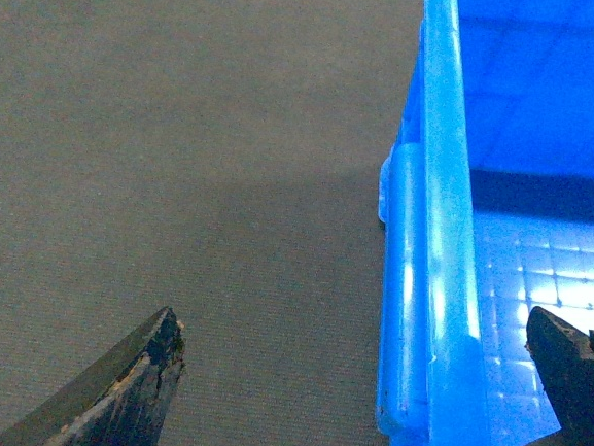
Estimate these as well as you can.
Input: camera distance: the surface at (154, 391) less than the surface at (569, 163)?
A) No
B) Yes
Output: B
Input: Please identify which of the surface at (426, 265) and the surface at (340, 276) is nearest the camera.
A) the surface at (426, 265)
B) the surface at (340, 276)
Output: A
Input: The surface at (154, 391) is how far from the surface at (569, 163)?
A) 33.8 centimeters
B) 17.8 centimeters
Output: A
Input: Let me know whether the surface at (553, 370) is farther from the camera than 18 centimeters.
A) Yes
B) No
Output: B
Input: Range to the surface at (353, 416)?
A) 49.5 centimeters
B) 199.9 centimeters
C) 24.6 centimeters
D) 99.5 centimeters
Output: C
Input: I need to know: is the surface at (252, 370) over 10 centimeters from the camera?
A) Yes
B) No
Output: A
